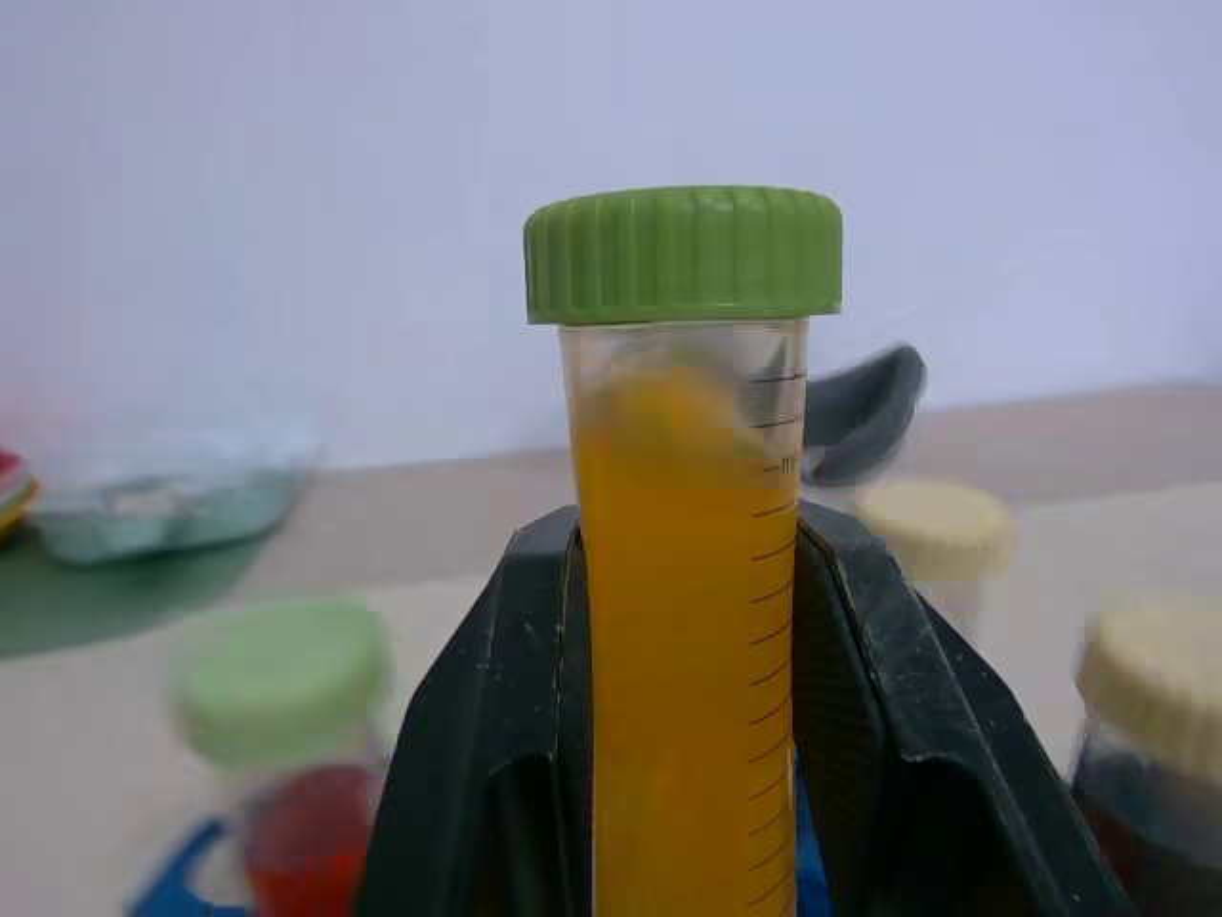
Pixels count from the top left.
Input: To get the green cap at 715,253 sliding away from the cream cap at 1152,660, which side of it do I hit, right or left, camera view?
Output: Right.
Input: Which sits closer to the frame's right border: the green cap at 715,253 or the cream cap at 1152,660?
Output: The cream cap.
Input: If the rule is 'grab the cream cap at 1152,660 unless it is farther from the camera than the green cap at 715,253', should the cream cap at 1152,660 be grabbed?
Output: No.
